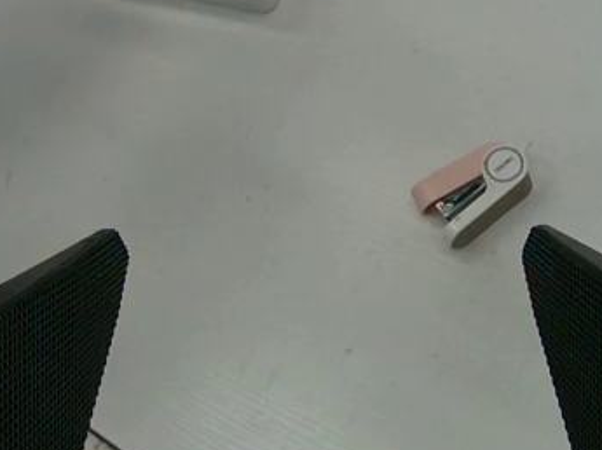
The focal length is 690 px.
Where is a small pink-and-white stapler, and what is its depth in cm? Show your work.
Location: (487, 182)
Edge pixels: (441, 215), (517, 151)
Size in the image = sqrt((517 - 441)^2 + (215 - 151)^2) = 99 px
Physical size: about 5.5 cm
Depth = focal length * physical size / size in the image = 690 * 5.5 / 99 = 38.3 cm
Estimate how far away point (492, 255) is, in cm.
38.8
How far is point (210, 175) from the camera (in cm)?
47.8
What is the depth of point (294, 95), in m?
0.480
